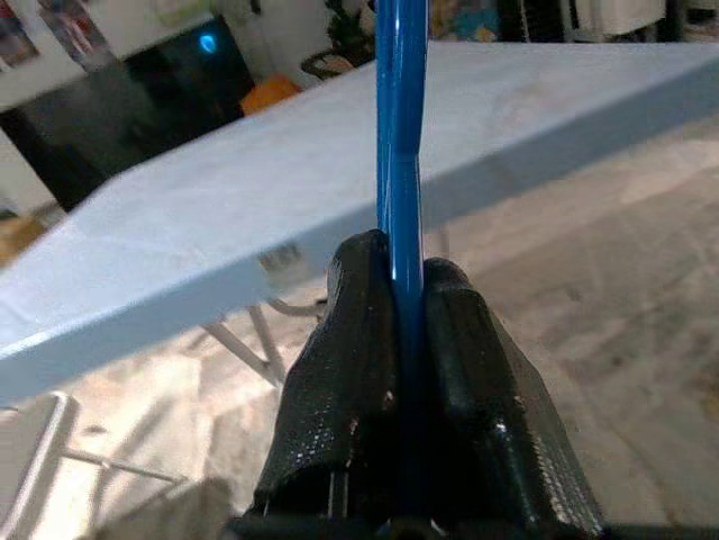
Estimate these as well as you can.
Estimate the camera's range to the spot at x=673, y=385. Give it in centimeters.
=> Approximately 90.3 centimeters.
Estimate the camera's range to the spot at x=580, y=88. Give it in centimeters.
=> Approximately 39.5 centimeters.
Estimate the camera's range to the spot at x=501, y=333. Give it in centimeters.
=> Approximately 6.9 centimeters.
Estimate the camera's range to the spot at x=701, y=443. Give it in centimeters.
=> Approximately 81.1 centimeters.
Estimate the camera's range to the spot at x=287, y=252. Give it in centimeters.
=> Approximately 36.0 centimeters.
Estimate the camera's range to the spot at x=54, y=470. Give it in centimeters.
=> Approximately 77.6 centimeters.
